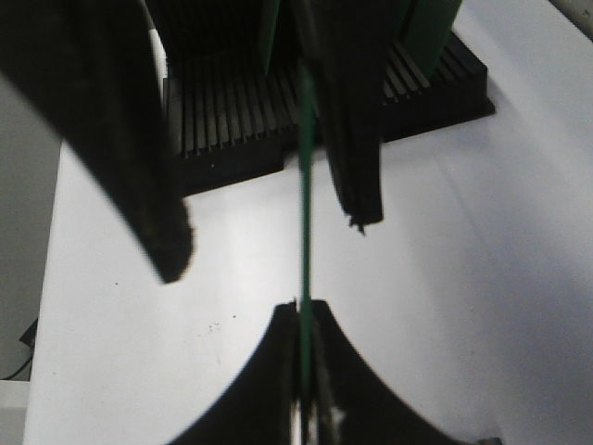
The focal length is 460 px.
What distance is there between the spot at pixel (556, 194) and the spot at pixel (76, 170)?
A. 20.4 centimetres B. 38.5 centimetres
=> B.
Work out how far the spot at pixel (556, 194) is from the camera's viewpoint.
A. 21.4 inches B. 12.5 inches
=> B.
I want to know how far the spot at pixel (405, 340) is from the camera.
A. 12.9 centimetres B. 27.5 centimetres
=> B.
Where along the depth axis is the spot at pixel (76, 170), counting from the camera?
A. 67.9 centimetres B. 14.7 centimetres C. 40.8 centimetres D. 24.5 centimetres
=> C.
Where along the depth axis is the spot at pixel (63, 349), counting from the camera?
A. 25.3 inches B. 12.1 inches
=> B.
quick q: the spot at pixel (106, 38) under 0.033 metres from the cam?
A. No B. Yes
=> A.
